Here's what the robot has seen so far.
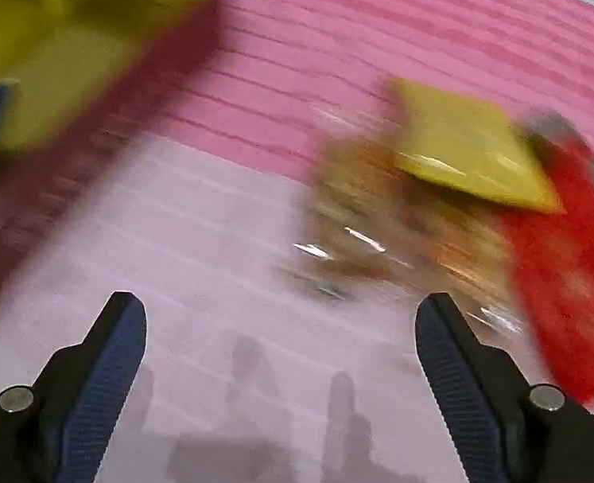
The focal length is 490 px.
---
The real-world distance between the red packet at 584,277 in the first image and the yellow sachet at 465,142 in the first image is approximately 8.2 cm.
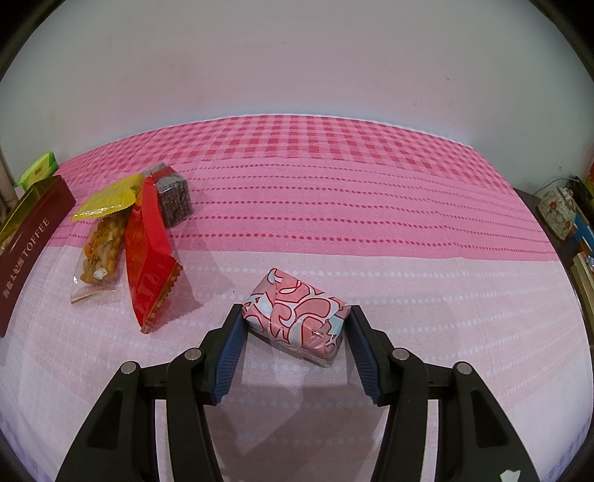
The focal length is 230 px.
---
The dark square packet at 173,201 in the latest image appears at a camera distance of 16.1 cm.
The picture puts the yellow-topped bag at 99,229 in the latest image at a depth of 14.4 cm.
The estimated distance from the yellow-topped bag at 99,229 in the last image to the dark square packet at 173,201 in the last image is 7.7 cm.
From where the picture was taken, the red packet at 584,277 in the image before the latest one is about 18.7 cm away.
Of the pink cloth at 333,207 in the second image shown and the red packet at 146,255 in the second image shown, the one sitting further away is the pink cloth.
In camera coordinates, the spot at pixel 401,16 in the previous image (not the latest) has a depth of 30.2 cm.
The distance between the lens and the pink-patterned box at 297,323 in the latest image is 10.2 cm.
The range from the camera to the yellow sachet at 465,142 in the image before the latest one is 20.5 cm.
